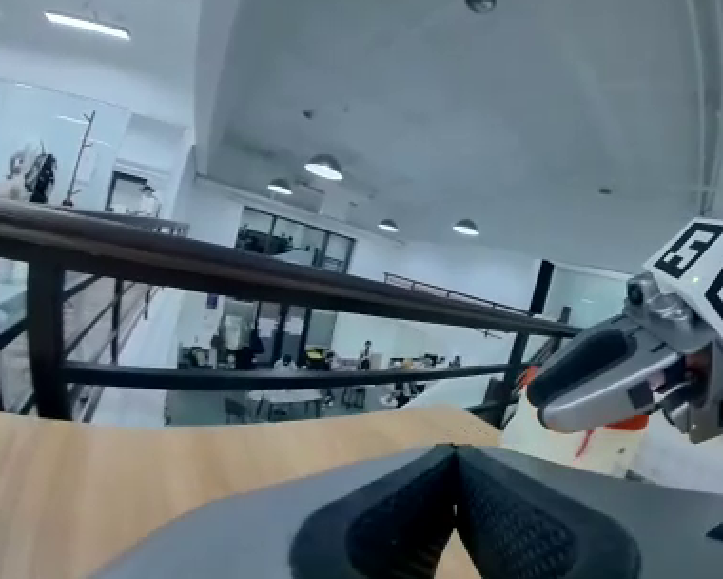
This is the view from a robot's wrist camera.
Roughly how far is the spot at (664, 374) from the spot at (573, 376) in the actual scene?
Answer:
~0.08 m
Estimate the distance between the camera and the spot at (664, 374).
Answer:
Approximately 0.11 m.
Need to know the nearer one: the spot at (615, 459) or the spot at (647, 147).
Answer:
Pretty sure it's the spot at (615, 459).
